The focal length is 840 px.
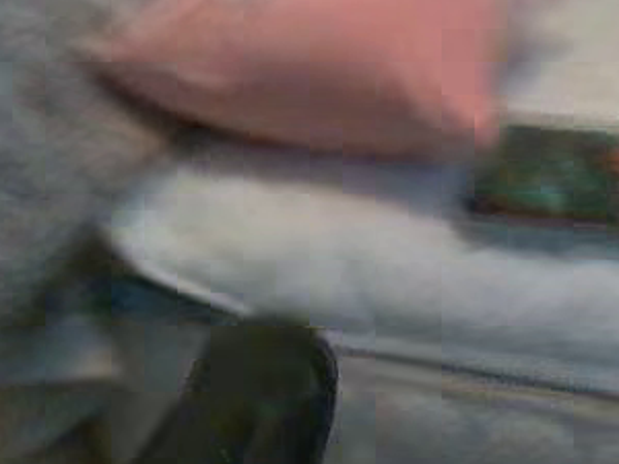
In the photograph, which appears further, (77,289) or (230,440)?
(77,289)

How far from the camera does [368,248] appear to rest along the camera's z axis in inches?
21.24

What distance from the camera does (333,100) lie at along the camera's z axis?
0.542m

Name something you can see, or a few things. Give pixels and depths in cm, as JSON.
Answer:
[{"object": "plump pink pillow", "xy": [327, 40], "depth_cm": 53.7}]

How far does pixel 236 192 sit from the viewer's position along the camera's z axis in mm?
593

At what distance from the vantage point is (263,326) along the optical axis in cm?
9.8

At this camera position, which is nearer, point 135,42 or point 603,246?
point 603,246

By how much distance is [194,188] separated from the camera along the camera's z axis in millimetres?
600

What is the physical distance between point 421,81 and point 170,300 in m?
0.220

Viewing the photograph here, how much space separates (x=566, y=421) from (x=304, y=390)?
44.6 centimetres

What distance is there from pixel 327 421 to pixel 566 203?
440mm

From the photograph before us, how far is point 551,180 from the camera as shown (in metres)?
0.533

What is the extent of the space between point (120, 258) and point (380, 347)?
0.181 meters

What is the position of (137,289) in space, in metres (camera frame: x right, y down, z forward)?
(-0.113, 0.040, 0.584)

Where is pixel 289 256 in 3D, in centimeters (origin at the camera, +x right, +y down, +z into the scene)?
(-1.1, 1.7, 55.2)

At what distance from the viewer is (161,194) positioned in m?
0.600

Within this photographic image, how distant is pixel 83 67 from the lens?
60.2 cm

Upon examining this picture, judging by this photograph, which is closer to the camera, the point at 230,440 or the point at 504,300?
the point at 230,440
